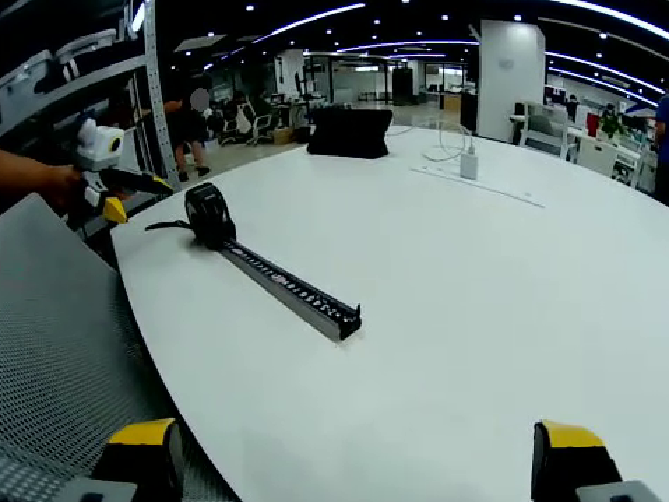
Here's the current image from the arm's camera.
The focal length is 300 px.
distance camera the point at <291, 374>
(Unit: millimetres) 214 millimetres
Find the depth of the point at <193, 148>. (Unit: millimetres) 3903 millimetres
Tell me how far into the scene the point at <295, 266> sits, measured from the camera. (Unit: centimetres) 34.2 centimetres
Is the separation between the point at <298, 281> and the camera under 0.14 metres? Nope
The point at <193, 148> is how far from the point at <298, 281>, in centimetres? 445.2 centimetres
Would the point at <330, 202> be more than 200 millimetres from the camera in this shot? Yep
